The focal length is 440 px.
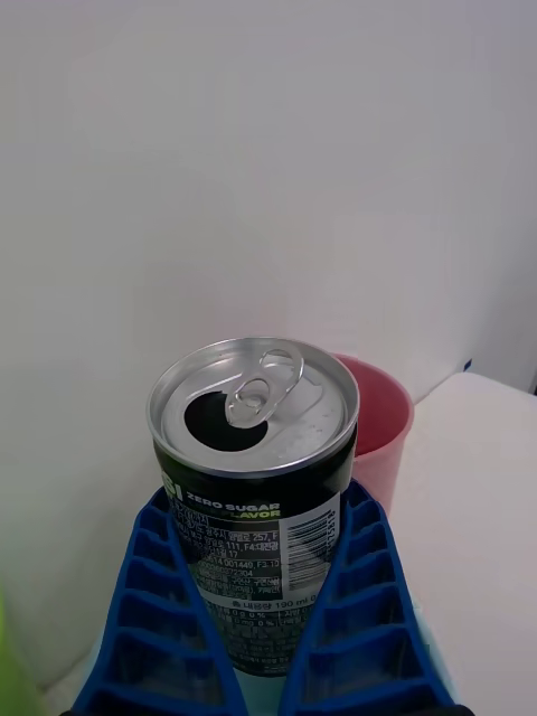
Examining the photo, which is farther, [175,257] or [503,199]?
[503,199]

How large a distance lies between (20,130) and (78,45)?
2.24 inches

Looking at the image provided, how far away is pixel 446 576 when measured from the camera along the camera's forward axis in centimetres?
47.0

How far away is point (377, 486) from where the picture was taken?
345mm

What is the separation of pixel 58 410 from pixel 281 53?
30.6 cm

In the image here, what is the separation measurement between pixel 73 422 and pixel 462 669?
1.305 ft

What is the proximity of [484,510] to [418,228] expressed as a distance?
14.19 inches

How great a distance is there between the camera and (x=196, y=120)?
0.298 metres

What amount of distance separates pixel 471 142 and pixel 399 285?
0.203 m

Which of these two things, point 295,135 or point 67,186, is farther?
point 295,135

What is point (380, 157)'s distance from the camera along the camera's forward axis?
44.2 cm

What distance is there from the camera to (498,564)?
48.0 cm

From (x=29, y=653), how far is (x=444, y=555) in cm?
42.0

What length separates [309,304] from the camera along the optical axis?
44.9cm

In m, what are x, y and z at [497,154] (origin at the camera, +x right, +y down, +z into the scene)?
(0.323, -0.288, 0.612)

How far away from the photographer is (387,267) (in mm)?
523

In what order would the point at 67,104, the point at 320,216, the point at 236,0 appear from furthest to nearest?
the point at 320,216
the point at 236,0
the point at 67,104

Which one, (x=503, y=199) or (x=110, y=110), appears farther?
(x=503, y=199)

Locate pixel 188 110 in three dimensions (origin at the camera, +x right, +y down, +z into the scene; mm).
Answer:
(-52, -167, 292)

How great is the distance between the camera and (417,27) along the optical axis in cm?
41.1

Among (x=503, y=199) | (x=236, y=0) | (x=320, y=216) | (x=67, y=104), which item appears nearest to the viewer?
(x=67, y=104)

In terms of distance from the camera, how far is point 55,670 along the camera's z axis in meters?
0.389

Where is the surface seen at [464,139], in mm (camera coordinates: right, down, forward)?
(244, -273, 537)
